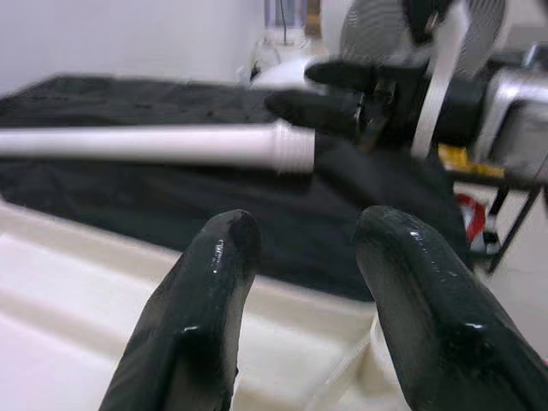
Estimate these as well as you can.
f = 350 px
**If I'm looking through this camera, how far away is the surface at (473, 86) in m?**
0.221 m.

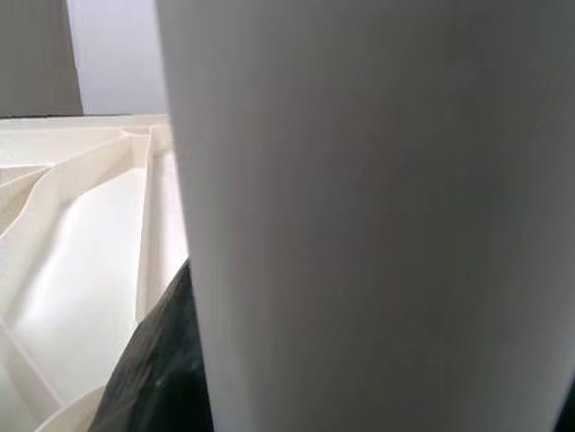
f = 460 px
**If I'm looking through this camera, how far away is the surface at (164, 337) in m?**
0.062 m.

